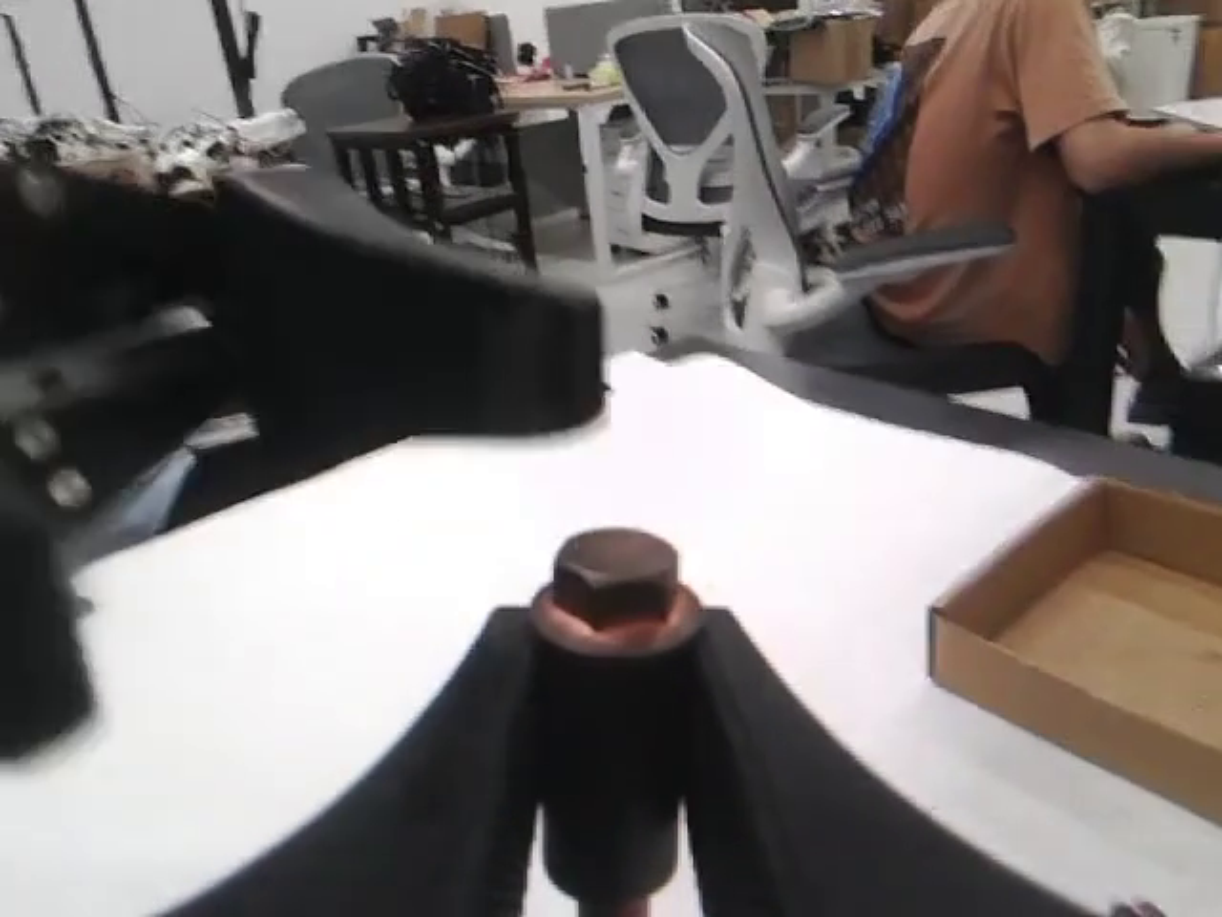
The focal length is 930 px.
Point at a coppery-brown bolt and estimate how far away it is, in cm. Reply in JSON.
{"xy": [617, 574], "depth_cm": 10.5}
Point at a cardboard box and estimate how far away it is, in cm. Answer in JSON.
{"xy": [1083, 635], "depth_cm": 44.2}
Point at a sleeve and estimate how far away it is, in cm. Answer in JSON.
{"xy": [1058, 67], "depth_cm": 134.3}
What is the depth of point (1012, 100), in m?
1.396
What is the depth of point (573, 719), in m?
0.102
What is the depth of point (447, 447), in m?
0.727
